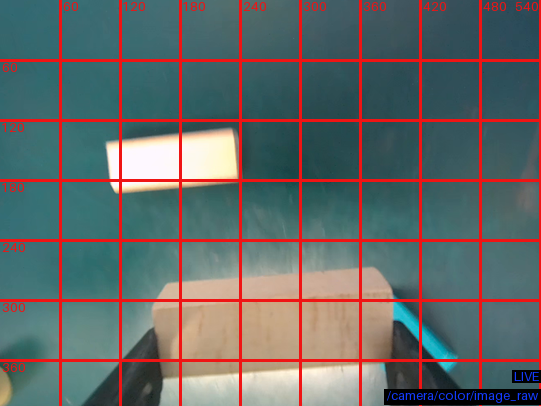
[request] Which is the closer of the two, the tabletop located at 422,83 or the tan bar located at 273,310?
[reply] The tan bar.
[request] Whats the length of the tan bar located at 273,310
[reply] 6.9cm.
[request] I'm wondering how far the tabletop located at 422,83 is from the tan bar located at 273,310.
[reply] 14.2cm.
